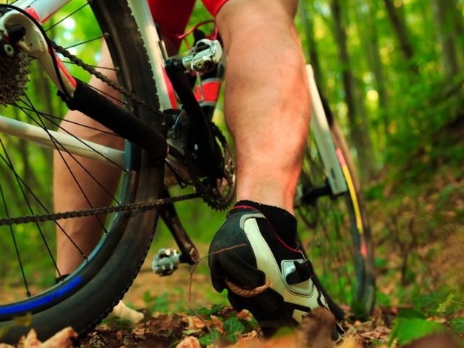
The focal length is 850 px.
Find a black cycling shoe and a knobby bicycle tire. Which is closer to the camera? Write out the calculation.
Black cycling shoe: at (263, 268), depth ≈ 106.3 cm
Knobby bicycle tire: at (336, 231), depth ≈ 185.4 cm
Depths: 106.3 < 185.4
Closer: black cycling shoe
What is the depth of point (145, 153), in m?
1.23
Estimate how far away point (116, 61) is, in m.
1.29
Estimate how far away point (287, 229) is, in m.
1.11
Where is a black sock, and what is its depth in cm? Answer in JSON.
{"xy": [276, 220], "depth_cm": 110.6}
